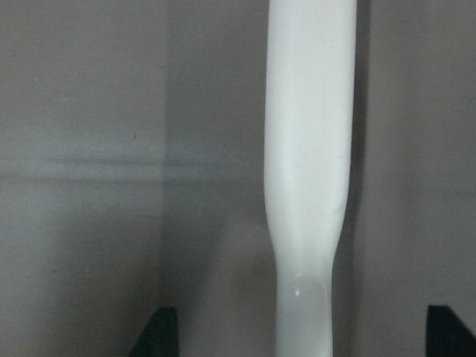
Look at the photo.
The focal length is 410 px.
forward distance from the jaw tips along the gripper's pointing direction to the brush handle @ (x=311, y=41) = 2.9 centimetres
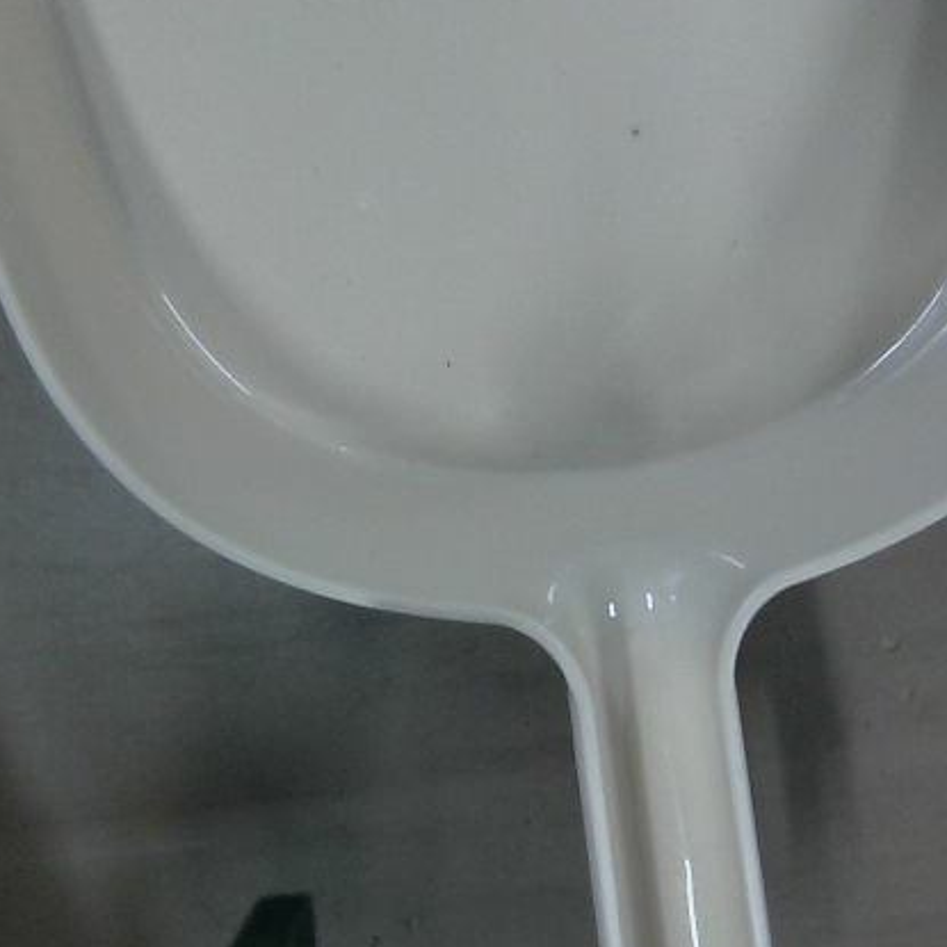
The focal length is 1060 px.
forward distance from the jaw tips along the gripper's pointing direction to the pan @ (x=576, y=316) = 9.4 centimetres
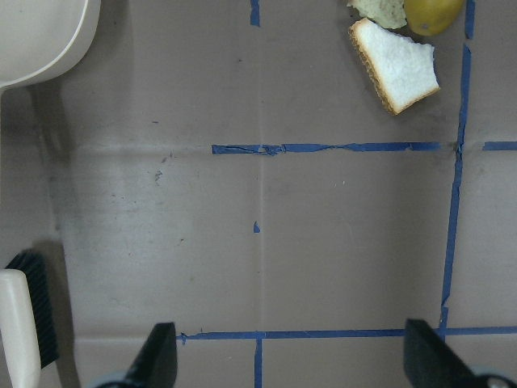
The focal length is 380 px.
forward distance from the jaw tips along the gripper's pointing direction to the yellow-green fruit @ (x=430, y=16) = 23.1 centimetres
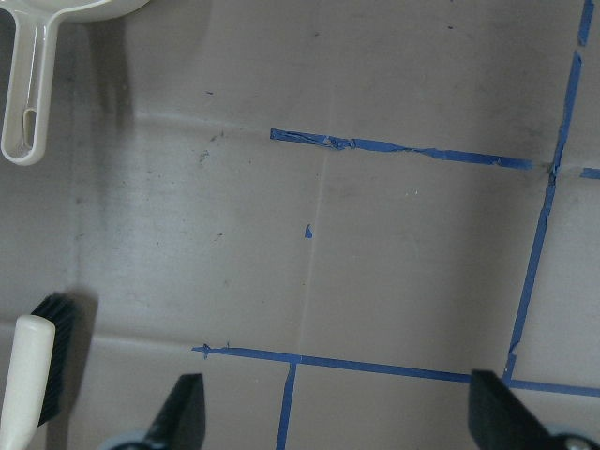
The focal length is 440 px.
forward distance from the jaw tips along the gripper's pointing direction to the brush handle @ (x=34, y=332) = 25.5 centimetres
